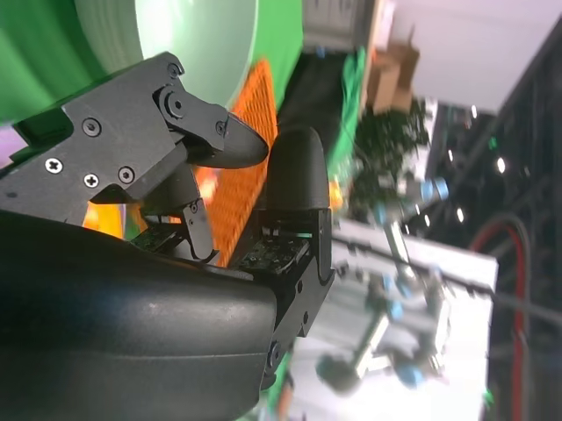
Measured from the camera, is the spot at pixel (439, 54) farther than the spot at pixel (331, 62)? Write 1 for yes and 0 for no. 1
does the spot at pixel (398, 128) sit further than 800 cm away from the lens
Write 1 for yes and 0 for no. 0
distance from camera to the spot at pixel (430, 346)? 164 cm
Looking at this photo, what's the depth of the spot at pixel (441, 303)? 170 cm
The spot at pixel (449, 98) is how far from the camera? 276 cm
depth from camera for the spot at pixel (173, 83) 11 cm
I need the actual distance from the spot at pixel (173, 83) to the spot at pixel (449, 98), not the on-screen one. 310 cm
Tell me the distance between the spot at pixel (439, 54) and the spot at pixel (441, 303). 181 cm
